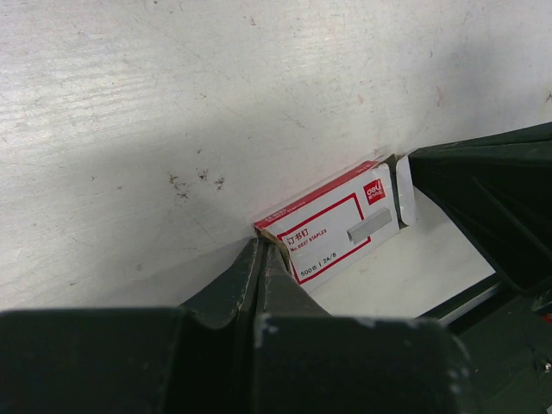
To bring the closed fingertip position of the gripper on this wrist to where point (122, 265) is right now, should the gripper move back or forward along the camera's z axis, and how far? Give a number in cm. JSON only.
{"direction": "back", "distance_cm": 1.9}

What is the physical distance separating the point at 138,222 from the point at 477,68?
198 millimetres

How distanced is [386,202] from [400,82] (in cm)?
6.1

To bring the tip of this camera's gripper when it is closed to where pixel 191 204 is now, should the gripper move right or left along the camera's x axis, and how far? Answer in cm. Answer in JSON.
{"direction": "left", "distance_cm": 2.9}

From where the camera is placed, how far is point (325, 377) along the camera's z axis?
0.03 m

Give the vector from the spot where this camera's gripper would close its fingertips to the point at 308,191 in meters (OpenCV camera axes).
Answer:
(0.021, -0.026, 0.009)

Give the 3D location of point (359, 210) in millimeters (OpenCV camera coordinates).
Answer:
(40, 0, 158)

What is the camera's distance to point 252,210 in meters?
0.15

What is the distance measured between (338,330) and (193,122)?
11.6 cm

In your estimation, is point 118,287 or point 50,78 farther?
point 118,287

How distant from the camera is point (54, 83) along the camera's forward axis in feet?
0.36

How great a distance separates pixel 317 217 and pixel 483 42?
5.67 inches

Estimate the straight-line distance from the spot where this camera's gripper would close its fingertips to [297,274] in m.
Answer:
0.02

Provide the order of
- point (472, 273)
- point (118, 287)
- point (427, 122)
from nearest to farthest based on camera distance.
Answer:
1. point (118, 287)
2. point (427, 122)
3. point (472, 273)

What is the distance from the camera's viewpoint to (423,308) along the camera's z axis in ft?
0.68

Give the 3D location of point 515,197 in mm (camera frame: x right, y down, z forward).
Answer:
(96, -5, 133)

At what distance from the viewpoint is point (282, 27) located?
0.14 metres

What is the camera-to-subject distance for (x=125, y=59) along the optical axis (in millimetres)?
119

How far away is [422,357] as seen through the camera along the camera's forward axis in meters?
0.03

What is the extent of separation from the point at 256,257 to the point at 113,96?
0.250ft

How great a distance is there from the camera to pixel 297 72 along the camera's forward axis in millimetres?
146

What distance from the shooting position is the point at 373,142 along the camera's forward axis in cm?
16.9

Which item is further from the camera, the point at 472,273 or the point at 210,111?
the point at 472,273

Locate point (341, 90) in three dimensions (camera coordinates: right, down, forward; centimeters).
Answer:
(3.1, -5.6, 15.7)

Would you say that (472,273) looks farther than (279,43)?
Yes

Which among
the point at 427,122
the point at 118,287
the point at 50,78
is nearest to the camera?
the point at 50,78
